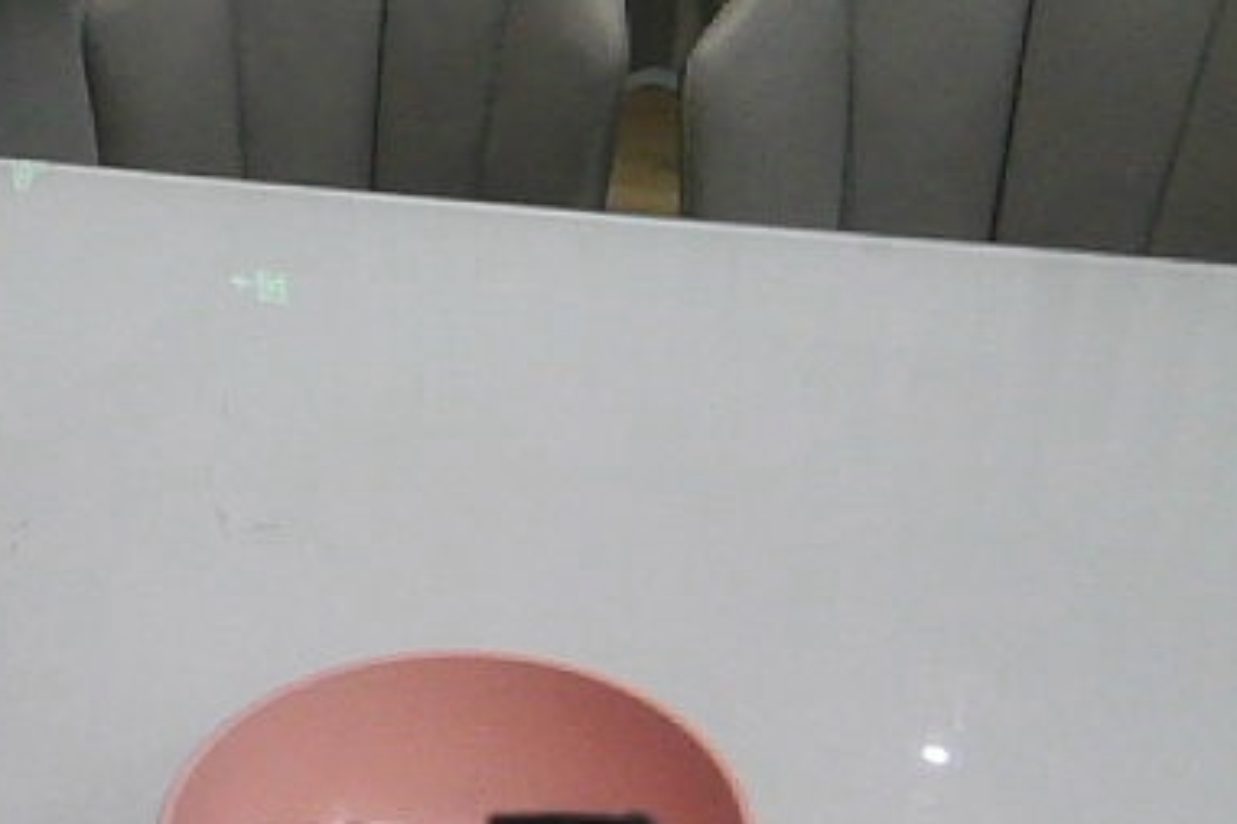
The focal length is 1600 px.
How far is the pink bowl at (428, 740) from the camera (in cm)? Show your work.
Physical span ~ 13.8 cm
Edge pixels: (168, 806), (730, 777)
Span in pixels = sqrt((730 - 168)**2 + (806 - 777)**2) = 563 px
Distance from the camera = focal length * physical span / span in pixels = 1600 * 13.8 / 563 = 39.2 cm
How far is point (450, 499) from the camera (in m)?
0.62
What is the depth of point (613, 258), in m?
0.85
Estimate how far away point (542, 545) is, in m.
0.59
